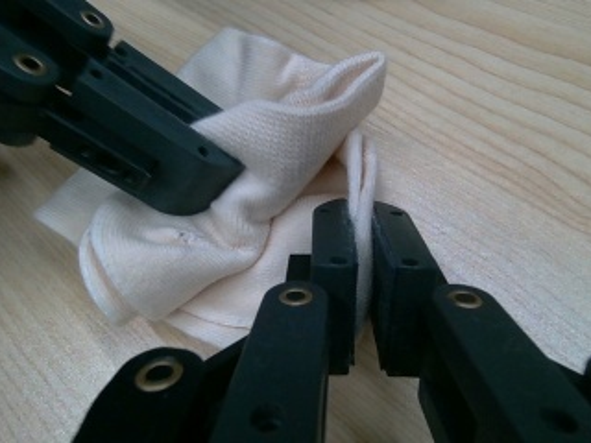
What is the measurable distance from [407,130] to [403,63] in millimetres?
34

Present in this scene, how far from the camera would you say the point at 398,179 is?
0.13 m

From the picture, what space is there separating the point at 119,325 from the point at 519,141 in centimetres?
13.4

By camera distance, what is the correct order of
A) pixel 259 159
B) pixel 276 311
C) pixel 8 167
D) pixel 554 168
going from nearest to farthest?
pixel 276 311
pixel 259 159
pixel 554 168
pixel 8 167

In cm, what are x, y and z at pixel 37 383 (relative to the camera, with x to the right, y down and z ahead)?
(-6.8, 4.3, 11.1)

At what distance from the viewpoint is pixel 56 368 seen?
4.42 inches

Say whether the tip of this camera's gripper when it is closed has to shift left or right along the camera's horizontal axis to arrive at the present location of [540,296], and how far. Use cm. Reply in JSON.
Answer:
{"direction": "right", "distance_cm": 4.7}

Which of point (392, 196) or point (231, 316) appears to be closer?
point (231, 316)

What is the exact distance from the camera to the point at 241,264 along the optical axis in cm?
9.7

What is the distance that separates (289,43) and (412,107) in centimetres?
6.2

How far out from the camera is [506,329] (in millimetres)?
58

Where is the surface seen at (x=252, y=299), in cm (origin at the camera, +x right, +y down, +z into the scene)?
(-1.0, 1.9, 9.7)

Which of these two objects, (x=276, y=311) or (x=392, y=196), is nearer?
(x=276, y=311)

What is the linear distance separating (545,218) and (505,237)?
14mm

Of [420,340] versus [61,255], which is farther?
[61,255]

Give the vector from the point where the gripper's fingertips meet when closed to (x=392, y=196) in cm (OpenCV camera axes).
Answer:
(1.3, -1.4, 1.1)

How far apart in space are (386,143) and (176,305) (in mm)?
83

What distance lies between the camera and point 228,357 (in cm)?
6.2

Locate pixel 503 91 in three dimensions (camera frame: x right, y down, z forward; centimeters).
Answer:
(7.4, -4.6, 13.7)

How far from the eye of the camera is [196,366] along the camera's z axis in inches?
2.26

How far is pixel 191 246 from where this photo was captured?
0.09 m

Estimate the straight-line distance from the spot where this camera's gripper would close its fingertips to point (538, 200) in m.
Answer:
0.06

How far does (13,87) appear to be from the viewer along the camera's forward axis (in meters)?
0.08

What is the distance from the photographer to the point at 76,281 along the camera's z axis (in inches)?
4.91

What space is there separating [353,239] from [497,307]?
3.1 centimetres

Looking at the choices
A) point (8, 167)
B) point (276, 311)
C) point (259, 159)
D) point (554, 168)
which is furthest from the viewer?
point (8, 167)

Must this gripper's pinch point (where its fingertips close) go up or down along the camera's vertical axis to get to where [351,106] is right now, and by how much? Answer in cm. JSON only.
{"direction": "up", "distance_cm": 3.3}
